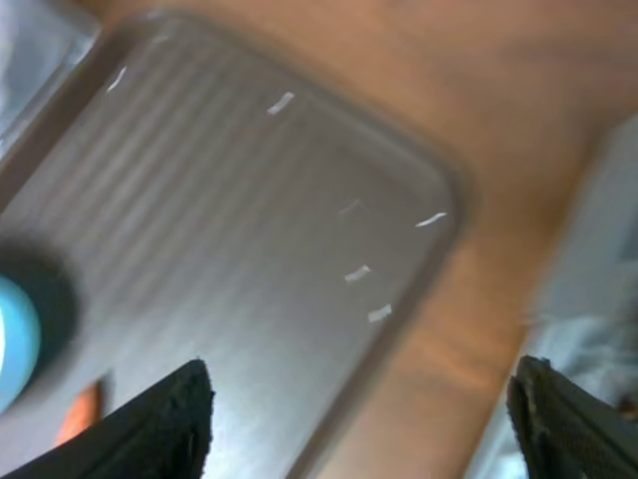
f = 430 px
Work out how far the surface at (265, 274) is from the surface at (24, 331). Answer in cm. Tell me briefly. Around 15.8 centimetres.
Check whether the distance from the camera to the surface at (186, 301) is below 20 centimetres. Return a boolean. false
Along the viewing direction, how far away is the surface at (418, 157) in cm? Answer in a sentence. It's 30.1 centimetres away.
